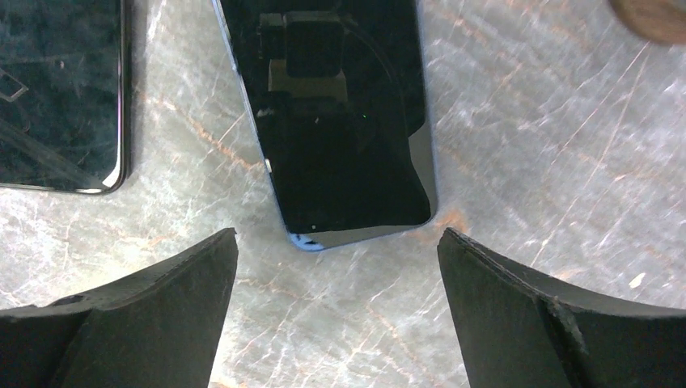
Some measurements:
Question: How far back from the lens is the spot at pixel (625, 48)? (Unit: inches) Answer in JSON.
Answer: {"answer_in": 5.9}

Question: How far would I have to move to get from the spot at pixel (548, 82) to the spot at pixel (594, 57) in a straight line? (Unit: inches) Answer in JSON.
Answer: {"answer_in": 0.9}

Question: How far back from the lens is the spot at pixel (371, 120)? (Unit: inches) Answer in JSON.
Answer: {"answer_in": 5.6}

